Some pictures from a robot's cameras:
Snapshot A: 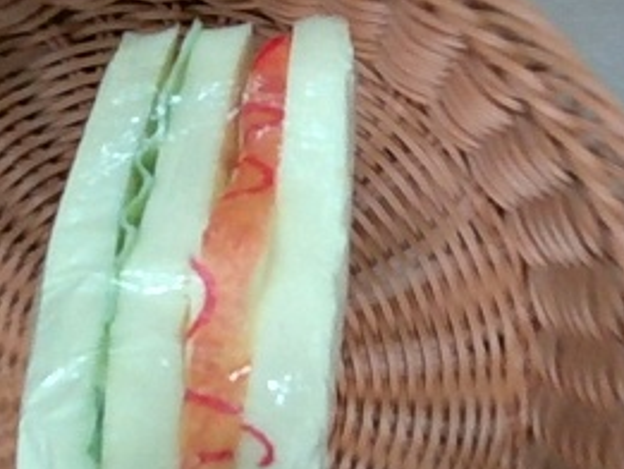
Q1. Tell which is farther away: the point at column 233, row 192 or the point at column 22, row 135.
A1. The point at column 22, row 135.

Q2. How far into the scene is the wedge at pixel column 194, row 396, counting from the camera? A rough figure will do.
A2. 13 cm.

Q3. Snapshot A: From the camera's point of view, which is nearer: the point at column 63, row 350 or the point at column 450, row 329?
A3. The point at column 63, row 350.

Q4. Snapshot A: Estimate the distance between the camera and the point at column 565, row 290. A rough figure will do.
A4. 25 cm.

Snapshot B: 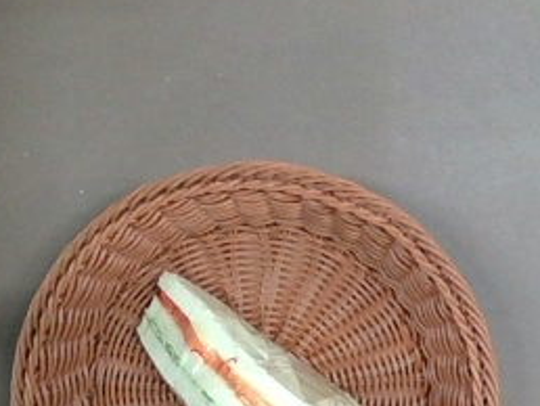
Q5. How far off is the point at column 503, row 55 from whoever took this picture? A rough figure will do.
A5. 53 cm.

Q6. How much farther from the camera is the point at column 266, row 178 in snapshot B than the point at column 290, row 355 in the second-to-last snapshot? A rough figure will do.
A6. 35 cm.

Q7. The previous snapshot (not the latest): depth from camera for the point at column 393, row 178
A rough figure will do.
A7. 26 cm.

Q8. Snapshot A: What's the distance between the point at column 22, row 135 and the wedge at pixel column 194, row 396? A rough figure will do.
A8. 16 cm.

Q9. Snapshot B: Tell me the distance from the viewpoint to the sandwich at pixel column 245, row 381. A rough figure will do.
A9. 44 cm.

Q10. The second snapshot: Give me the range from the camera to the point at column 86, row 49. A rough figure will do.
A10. 54 cm.

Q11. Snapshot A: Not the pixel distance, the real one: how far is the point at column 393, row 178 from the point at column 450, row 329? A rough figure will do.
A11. 5 cm.

